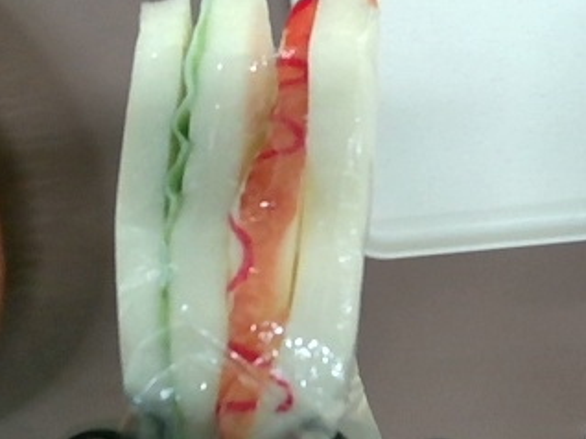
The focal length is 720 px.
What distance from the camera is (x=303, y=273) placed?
121 mm

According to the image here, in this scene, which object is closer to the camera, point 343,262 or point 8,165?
point 343,262

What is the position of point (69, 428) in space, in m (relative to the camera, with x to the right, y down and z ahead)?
(-0.133, 0.124, 0.446)

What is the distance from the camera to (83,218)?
0.40m

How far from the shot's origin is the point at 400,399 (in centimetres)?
41.7

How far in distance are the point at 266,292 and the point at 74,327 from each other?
32.9 cm

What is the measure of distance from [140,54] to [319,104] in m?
0.04

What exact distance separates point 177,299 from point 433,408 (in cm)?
32.4

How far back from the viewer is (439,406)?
0.42 metres

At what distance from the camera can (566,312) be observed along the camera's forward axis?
1.274 ft

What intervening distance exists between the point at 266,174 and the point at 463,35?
0.812 ft

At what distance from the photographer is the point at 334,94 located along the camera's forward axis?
0.428 ft

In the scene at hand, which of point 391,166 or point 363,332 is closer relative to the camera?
point 391,166

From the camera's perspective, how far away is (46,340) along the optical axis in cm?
42.8

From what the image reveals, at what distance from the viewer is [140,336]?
0.12 m

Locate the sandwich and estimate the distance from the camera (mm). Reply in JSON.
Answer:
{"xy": [249, 238], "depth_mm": 123}

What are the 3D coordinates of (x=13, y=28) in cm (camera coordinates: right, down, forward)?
(-14.4, -9.9, 36.9)
